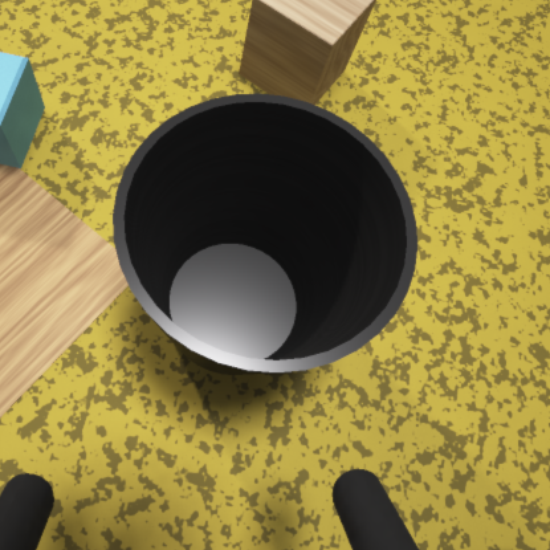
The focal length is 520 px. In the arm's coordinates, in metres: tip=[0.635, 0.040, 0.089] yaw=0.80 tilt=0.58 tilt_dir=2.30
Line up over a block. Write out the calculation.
Block: at (304, 28)
Where the gripper would land: (183, 482)
Error right in the image ≈ 0.047 m
Error up in the image ≈ 0.171 m
Image right, in the arm's axes = (cos(yaw), sin(yaw)) = (cos(0.80), sin(0.80)) = (0.697, 0.717)
Image up, in the arm's axes = (-sin(yaw), cos(yaw)) = (-0.717, 0.697)
Move = error right × image right + error up × image up = 0.047 × (0.697, 0.717) + 0.171 × (-0.717, 0.697) = (-0.090, 0.153) m
Target = tip + move = (0.635, 0.040) + (-0.090, 0.153) = (0.545, 0.193) m
Length of the move = √((-0.090)² + 0.153²) = 0.178 m
Lined up to begin with (within 0.02 m)? 0.178 ≥ 0.02, so no
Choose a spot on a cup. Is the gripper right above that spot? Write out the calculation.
Cup: at (264, 235)
Where the gripper would land: (183, 482)
Error right in the image ≈ 0.032 m
Error up in the image ≈ 0.093 m
Image right, in the arm's axes = (cos(yaw), sin(yaw)) = (cos(0.80), sin(0.80)) = (0.697, 0.717)
Image up, in the arm's axes = (-sin(yaw), cos(yaw)) = (-0.717, 0.697)
Move = error right × image right + error up × image up = 0.032 × (0.697, 0.717) + 0.093 × (-0.717, 0.697) = (-0.044, 0.088) m
Target = tip + move = (0.635, 0.040) + (-0.044, 0.088) = (0.591, 0.128) m
Length of the move = √((-0.044)² + 0.088²) = 0.098 m
Lined up (within 0.02 m)? 0.098 ≥ 0.02, so no
